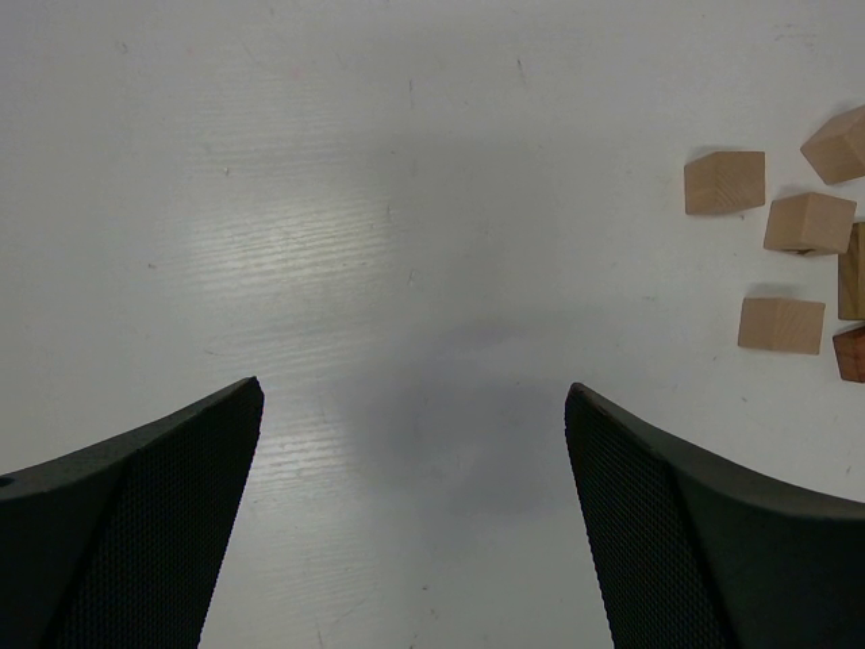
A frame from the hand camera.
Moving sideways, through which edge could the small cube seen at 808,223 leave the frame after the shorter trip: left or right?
Right
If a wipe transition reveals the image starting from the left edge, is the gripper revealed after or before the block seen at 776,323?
Before
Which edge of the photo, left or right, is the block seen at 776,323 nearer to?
Right
